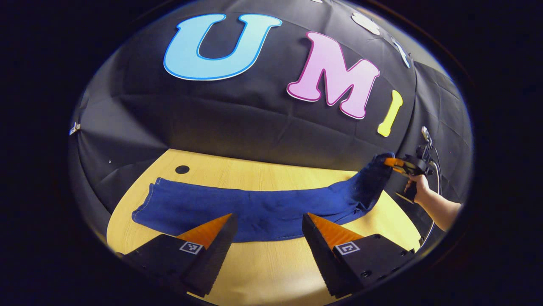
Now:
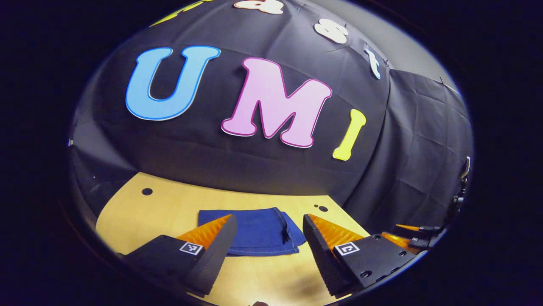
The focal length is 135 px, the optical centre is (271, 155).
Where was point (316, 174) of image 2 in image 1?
[362, 148]
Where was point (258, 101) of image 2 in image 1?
[323, 69]
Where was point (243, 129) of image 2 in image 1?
[308, 94]
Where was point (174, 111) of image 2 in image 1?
[232, 70]
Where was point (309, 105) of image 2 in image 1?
[363, 80]
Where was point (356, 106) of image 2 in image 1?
[396, 88]
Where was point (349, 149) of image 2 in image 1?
[389, 126]
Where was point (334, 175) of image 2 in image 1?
[375, 151]
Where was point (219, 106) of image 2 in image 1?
[282, 70]
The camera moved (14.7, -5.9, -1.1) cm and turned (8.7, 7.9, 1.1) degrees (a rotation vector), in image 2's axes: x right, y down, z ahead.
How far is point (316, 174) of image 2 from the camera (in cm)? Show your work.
Same point in image 1: (362, 148)
Lens distortion: too large to triangulate
Depth ≈ 61.9 cm
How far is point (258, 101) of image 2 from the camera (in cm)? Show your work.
Same point in image 1: (323, 69)
Lens distortion: too large to triangulate
Depth ≈ 39.1 cm
